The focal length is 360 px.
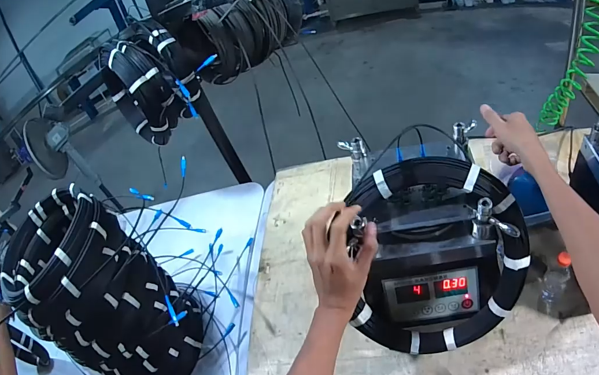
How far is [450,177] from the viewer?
0.44 meters

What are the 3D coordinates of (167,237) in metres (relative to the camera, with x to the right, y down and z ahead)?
(-0.433, 0.146, 1.082)

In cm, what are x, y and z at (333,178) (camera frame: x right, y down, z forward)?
(9.5, -2.5, 98.9)

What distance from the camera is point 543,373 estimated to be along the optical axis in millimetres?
460

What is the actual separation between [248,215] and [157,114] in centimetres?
40.4

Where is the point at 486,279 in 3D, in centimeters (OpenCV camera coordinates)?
(31.1, 15.5, 52.4)

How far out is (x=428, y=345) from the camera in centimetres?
49.1

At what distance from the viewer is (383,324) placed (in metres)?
0.54

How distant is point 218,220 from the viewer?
1.09m

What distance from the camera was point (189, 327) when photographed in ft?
2.47

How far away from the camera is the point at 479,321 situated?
1.545 ft

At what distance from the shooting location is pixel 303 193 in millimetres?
980

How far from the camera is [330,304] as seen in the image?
471mm
